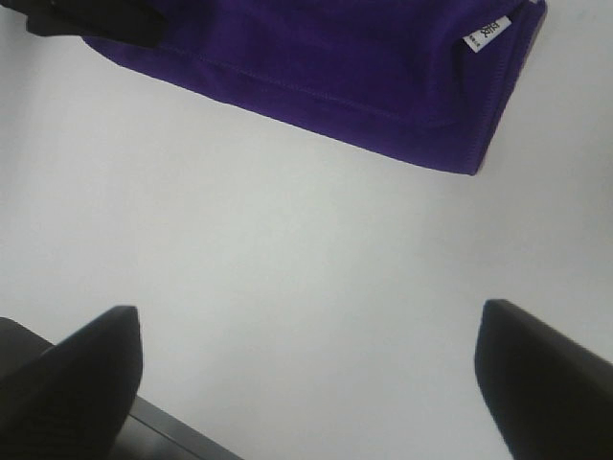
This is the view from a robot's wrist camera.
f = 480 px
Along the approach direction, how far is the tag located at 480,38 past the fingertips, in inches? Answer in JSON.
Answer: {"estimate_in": 7.9}
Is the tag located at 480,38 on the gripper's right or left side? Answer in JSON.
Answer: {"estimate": "right"}
